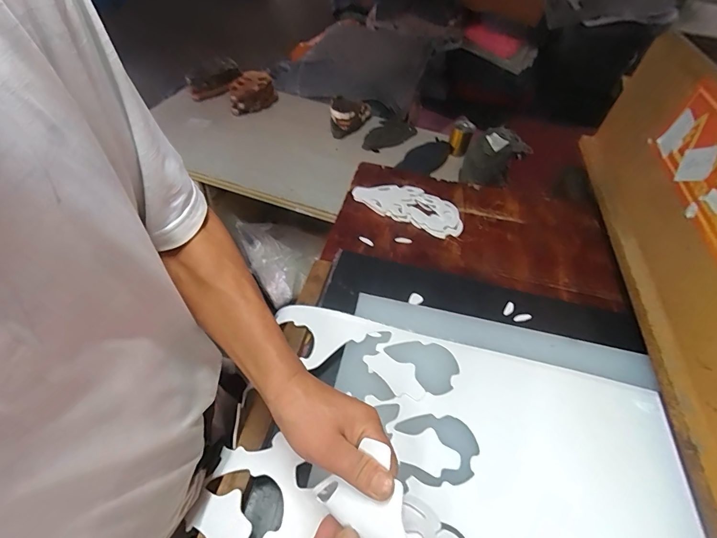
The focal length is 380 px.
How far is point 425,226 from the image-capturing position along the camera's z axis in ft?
2.619

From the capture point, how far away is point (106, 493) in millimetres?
265

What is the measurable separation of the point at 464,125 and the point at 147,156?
1.085 metres

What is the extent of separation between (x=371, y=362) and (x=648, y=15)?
2544mm

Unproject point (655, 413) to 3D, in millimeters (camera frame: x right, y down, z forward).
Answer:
(411, 200, 525)

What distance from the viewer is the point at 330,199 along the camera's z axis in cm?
102.6

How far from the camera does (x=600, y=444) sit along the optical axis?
0.510 meters

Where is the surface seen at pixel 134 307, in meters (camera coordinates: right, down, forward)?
(-0.171, 0.029, 0.290)

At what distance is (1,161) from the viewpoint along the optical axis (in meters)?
0.184

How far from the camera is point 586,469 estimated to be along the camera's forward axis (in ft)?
1.611

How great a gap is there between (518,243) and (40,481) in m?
0.788

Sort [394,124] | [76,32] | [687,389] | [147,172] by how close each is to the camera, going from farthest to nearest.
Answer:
[394,124] > [687,389] > [147,172] > [76,32]

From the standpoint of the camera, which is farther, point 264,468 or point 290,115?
point 290,115

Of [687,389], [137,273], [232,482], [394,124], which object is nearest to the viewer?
[137,273]

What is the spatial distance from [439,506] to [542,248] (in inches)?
21.44

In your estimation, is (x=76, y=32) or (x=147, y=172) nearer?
(x=76, y=32)

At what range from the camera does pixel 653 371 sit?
56.2 cm

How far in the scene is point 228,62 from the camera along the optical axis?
4.639ft

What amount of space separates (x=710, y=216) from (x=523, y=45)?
2.256 m

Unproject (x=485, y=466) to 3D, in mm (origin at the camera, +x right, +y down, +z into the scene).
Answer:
(158, 246, 472)

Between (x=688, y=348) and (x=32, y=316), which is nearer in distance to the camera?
(x=32, y=316)

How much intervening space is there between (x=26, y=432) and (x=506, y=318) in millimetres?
620

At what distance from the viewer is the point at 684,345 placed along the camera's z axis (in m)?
0.533
